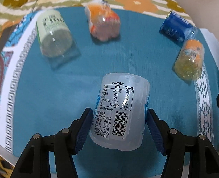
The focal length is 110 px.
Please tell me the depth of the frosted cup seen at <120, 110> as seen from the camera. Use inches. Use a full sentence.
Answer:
The depth of the frosted cup seen at <120, 110> is 3.4 in.
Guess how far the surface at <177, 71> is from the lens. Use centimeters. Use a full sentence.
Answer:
From the viewpoint of this photo, the surface at <177, 71> is 18.4 cm away.
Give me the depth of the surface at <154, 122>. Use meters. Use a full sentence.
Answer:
The surface at <154, 122> lies at roughly 0.083 m from the camera.
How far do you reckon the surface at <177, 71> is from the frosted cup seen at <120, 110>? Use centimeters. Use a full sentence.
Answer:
The surface at <177, 71> and the frosted cup seen at <120, 110> sit about 16.9 cm from each other.
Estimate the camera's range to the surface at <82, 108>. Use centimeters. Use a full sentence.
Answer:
The surface at <82, 108> has a depth from the camera of 16.4 cm.
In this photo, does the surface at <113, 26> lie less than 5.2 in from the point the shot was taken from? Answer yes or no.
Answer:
No
